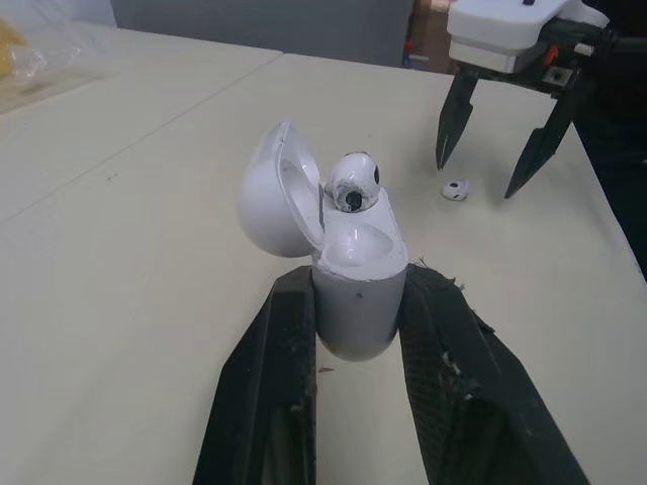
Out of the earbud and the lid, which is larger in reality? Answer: the lid
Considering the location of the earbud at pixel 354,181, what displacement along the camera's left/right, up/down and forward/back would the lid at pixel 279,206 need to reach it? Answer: 1.6cm right, 0.6cm up, 0.4cm forward
